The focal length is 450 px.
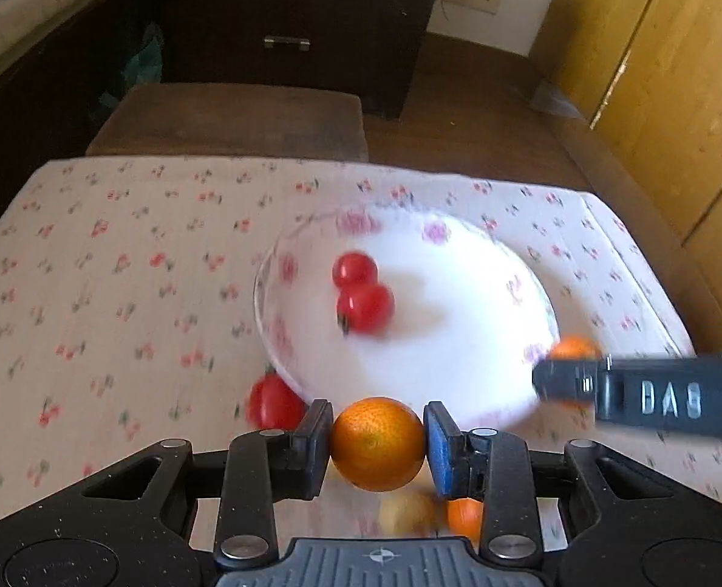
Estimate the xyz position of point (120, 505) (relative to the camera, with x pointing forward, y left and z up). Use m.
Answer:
(0.066, 0.043, -0.037)

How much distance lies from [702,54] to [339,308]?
2.852 ft

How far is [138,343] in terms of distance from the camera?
0.25m

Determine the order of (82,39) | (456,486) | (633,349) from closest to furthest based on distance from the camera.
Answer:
(456,486), (633,349), (82,39)

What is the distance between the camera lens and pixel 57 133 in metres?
0.45

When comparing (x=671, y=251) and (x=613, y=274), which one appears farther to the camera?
(x=671, y=251)

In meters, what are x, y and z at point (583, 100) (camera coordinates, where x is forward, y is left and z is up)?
(0.986, -0.561, 0.498)

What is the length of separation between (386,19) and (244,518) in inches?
37.07

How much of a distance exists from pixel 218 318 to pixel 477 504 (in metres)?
0.18

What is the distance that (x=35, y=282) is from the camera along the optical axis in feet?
0.84

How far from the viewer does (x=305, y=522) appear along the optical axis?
0.20m

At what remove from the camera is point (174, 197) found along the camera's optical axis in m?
0.34

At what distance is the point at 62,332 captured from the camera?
0.776ft

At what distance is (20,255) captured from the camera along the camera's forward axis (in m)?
0.27

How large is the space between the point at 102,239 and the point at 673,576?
1.158 ft

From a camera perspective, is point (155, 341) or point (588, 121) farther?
point (588, 121)

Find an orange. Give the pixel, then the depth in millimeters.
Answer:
(377, 443), 130 millimeters

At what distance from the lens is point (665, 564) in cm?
4.7
